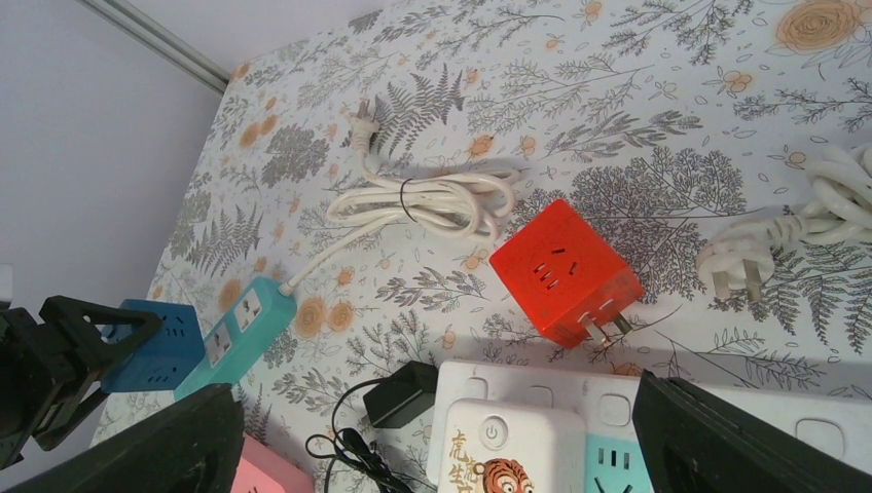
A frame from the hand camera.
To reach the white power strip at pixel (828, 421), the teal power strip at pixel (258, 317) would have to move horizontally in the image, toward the right.
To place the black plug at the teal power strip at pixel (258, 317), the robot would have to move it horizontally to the left in the image.
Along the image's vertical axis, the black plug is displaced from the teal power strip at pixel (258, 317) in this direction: down.
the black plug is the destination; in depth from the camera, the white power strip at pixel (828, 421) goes farther
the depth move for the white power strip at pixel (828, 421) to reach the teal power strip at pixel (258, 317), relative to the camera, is farther
